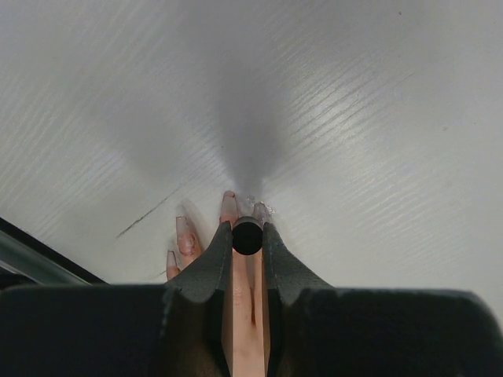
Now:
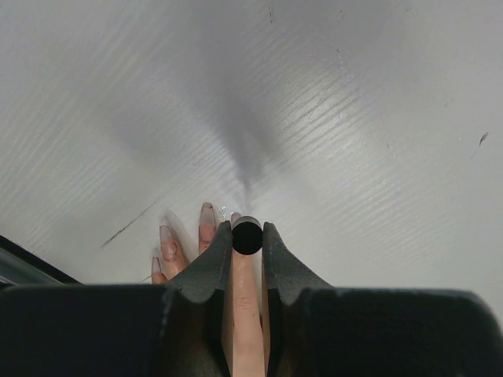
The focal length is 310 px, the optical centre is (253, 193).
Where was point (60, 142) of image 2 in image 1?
[73, 119]
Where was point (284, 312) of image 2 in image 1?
on the gripper
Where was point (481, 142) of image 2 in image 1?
out of view
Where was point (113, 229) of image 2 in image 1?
[131, 219]
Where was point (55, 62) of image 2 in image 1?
[69, 23]
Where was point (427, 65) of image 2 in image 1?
out of view
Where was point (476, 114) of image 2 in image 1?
out of view
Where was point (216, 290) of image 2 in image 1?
on the gripper
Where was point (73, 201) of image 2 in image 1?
[87, 187]
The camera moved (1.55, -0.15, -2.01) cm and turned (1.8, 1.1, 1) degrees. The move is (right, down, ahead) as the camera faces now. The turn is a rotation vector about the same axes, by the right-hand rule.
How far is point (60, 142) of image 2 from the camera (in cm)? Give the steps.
Same point in image 1: (73, 119)
Lens distortion: small
Corrected for the turn = (73, 119) rotated by (-1.8, -1.1, -1) degrees = (65, 132)
Shift in y = 132 - 142 = -10 px
Pixels from centre = 132 - 193 = -61 px
Depth = (focal length * move down - pixels from centre * move ahead) / shift = (310 * (-0.15) - (-61) * (-2.01)) / (-10) = (-46.5 - 122.61) / (-10) = -169.11 / (-10) = 16.9 cm
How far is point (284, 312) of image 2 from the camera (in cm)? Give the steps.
Same point in image 1: it moves with the camera, so can't triangulate
Depth ~ 4.4 cm
